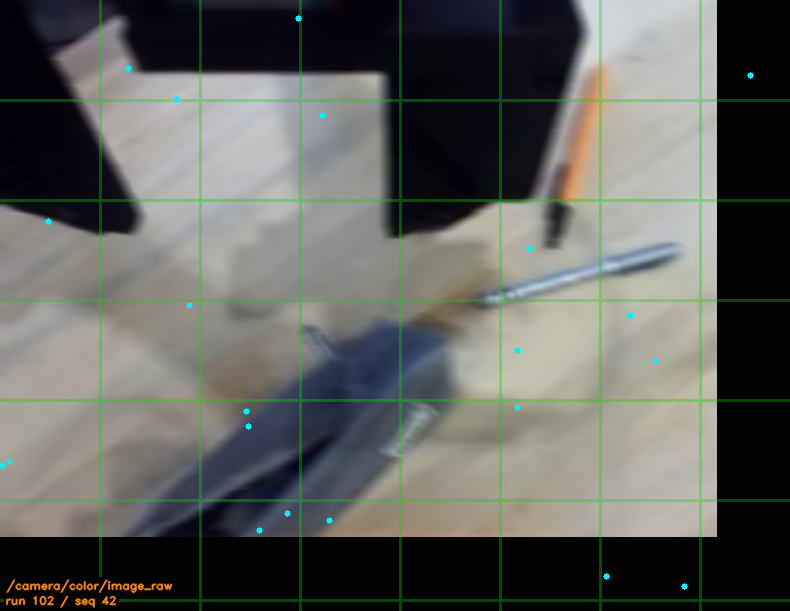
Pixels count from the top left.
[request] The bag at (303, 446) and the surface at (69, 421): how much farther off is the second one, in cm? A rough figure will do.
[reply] About 12 cm further away.
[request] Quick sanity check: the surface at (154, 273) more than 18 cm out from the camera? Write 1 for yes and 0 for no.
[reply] 1
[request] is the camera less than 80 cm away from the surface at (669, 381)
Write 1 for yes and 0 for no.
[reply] 1
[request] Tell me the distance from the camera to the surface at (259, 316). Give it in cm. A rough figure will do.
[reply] About 41 cm from the camera.
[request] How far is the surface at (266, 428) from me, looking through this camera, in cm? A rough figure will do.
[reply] Estimated at 35 cm.
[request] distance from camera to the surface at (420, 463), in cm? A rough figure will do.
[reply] Maybe 38 cm.
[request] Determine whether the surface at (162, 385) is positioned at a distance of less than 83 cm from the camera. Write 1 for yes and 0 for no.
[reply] 1
